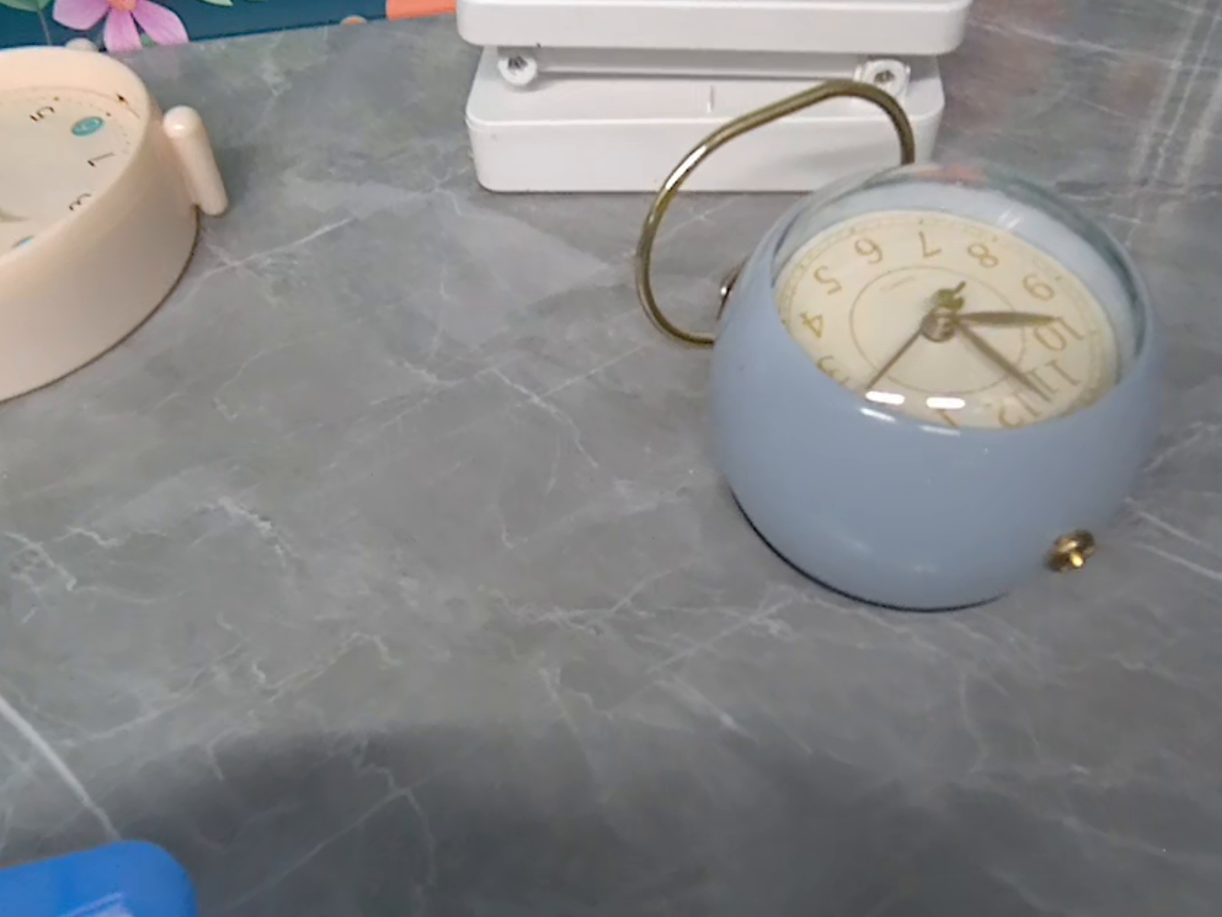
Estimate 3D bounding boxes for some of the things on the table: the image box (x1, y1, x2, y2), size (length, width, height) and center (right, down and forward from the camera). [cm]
- blue round alarm clock: [634, 80, 1161, 610], [9.6, 7.8, 5.0], [5.7, -1.3, 21.9] cm

